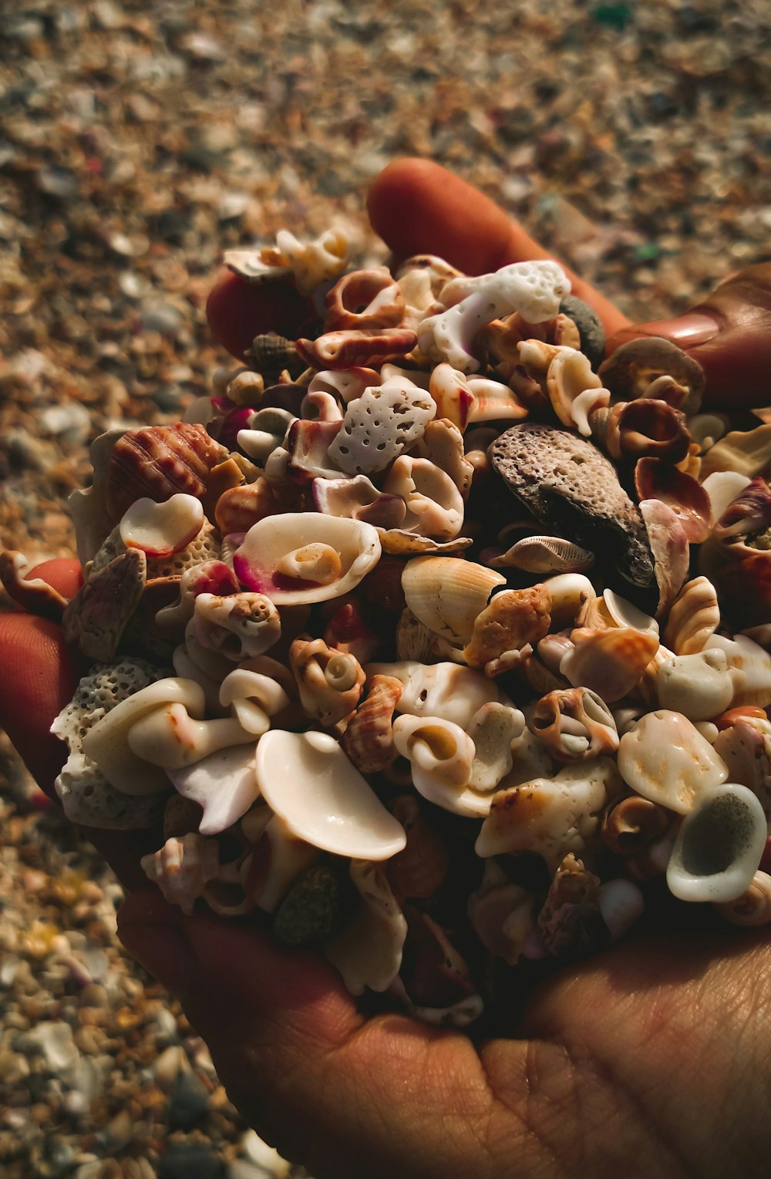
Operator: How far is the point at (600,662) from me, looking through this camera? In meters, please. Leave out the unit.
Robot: 0.212
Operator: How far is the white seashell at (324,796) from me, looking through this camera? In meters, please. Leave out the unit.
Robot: 0.211
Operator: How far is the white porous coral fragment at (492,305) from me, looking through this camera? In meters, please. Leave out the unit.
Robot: 0.247
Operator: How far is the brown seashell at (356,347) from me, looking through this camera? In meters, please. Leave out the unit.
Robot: 0.243
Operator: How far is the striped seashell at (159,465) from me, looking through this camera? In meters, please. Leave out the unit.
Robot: 0.230
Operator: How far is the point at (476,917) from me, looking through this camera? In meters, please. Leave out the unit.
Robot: 0.214
